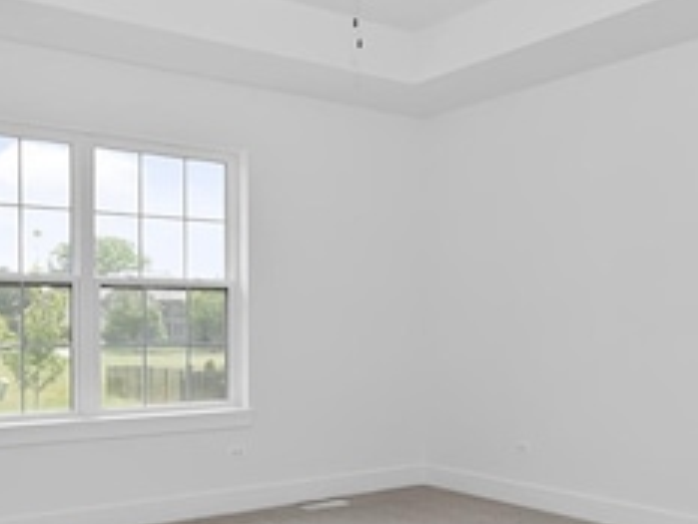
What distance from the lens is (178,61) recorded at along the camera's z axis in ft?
17.4

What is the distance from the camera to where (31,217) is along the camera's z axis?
199 inches

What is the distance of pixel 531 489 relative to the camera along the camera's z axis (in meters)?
5.70

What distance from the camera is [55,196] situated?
514 cm

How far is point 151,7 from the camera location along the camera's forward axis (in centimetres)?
477

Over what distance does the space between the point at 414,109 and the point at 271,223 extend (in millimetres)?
1346

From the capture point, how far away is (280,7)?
527 cm

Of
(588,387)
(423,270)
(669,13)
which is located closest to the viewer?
(669,13)

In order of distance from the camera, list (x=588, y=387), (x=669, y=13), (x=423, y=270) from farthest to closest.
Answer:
(x=423, y=270)
(x=588, y=387)
(x=669, y=13)

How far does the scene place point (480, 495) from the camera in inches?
238

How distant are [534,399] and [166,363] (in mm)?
2289

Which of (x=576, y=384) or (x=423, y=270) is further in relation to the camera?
(x=423, y=270)

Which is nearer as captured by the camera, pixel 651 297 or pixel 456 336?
pixel 651 297

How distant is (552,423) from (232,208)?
94.7 inches

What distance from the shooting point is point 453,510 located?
5.60 metres

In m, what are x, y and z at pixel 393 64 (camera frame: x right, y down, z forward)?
(0.28, -1.19, 5.74)

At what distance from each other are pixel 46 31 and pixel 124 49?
0.44 m

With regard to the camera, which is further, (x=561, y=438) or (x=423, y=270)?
(x=423, y=270)

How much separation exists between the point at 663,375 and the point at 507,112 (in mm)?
2010

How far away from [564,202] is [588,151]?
0.33 meters

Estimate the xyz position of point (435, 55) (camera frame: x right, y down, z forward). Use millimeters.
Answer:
(530, -1237, 5696)

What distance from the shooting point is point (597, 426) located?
5352mm

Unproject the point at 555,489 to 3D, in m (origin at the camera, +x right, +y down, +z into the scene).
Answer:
(1.27, 1.40, 5.56)
